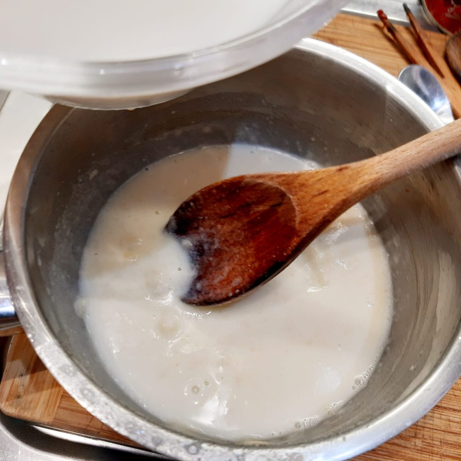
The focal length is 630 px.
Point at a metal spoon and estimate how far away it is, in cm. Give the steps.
Position in the image: (427, 90)
Opposite edges: (406, 66), (454, 119)
Apparent span = √((454 - 406)² + (119 - 66)²) = 72 px
True span ≈ 4.6 cm
Distance from the camera = focal length × true span / apparent span = 630 × 4.6 / 72 = 40.2 cm
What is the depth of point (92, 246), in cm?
39.2
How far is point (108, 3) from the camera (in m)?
0.276
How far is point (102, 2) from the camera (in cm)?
27.6
